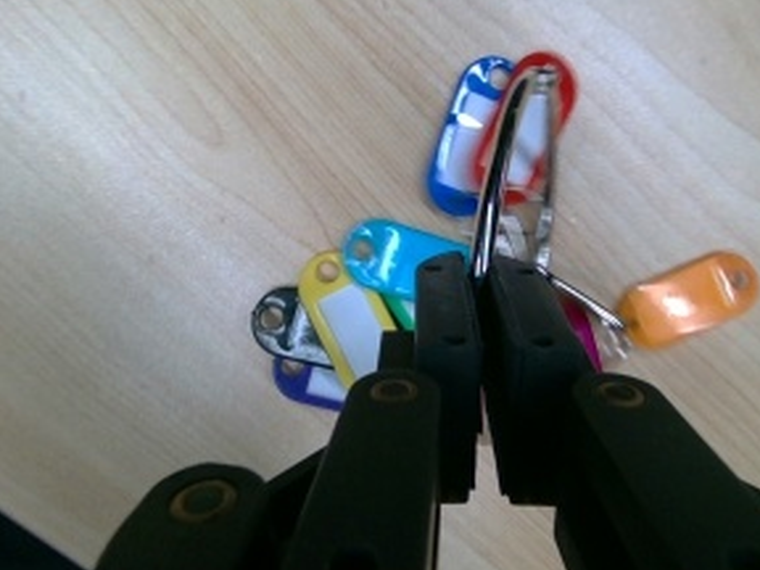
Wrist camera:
End to end, the orange tag at pixel column 700, row 294 spans about 5 centimetres.
The breadth of the orange tag at pixel column 700, row 294 is about 2 centimetres.
The camera sees the orange tag at pixel column 700, row 294 at a depth of 19 centimetres.
